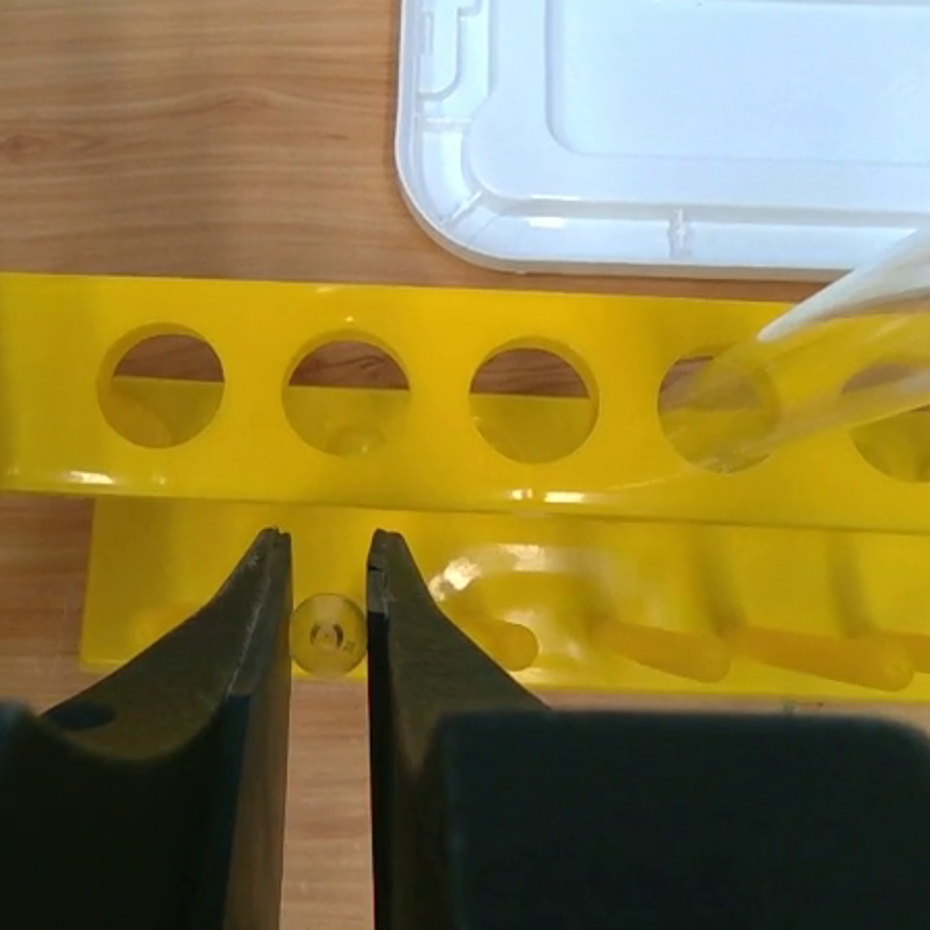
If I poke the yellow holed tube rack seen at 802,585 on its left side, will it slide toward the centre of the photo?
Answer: No.
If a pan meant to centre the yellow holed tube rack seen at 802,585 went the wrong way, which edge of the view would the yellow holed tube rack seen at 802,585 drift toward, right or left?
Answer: Right.
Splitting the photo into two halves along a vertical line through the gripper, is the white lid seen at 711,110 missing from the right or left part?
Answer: Left.
